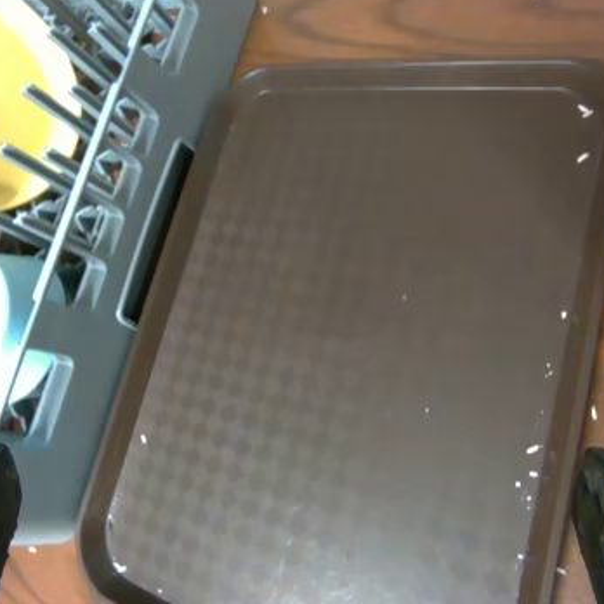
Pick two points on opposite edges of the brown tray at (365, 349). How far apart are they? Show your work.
Real size ~ 30.0 cm
Edges: (149, 294), (590, 376)
Apparent size = sqrt((590 - 149)**2 + (376 - 294)**2) = 449 px
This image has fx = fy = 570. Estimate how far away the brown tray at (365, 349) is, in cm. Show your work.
Depth = focal length * real size / apparent size = 570 * 30.0 / 449 = 38.1 cm
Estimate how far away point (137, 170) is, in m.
0.41
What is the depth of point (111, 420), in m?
0.41
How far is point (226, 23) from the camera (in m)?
0.46
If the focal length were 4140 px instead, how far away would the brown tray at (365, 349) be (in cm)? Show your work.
Depth = focal length * real size / apparent size = 4140 * 30.0 / 449 = 276.6 cm
